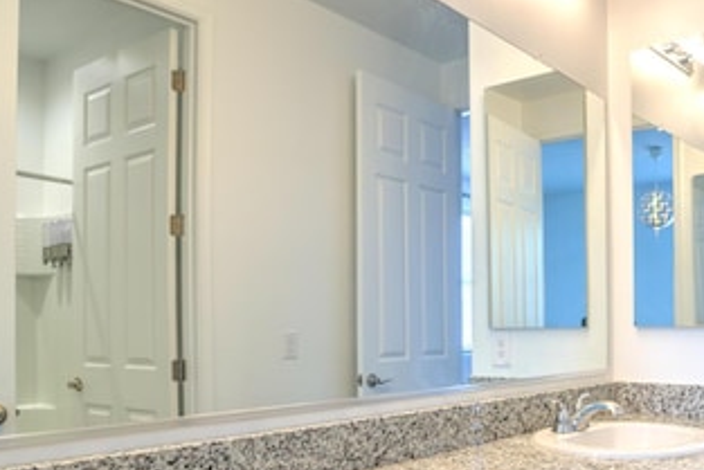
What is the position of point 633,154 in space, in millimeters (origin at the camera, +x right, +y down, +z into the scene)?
(878, -250, 2117)

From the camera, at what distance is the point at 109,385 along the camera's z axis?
0.99m

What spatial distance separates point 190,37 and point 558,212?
4.11ft

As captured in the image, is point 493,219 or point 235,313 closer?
point 235,313

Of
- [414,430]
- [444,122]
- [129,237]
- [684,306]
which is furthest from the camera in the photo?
[684,306]

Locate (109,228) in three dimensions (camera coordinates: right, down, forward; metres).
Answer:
(-0.34, 0.00, 1.04)

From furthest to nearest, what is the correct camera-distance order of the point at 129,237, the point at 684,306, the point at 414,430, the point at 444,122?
the point at 684,306 > the point at 444,122 > the point at 414,430 > the point at 129,237

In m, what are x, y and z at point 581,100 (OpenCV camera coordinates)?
(0.70, -0.41, 2.11)

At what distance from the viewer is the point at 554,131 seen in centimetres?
203

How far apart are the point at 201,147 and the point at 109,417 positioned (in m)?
0.44

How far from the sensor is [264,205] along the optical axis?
49.1 inches

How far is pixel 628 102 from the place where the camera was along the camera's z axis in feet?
7.13

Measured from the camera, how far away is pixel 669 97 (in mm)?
2062

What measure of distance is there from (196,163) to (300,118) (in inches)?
10.1

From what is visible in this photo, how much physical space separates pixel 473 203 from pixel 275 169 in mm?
640

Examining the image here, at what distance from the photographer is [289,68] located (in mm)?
1331

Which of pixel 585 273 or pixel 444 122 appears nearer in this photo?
pixel 444 122

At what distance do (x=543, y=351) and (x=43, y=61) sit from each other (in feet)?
4.54

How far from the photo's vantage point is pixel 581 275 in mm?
2058

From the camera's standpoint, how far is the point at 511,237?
1.87 m

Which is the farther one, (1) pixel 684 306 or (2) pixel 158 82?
(1) pixel 684 306

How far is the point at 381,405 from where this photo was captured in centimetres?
136

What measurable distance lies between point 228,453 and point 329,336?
0.32 m
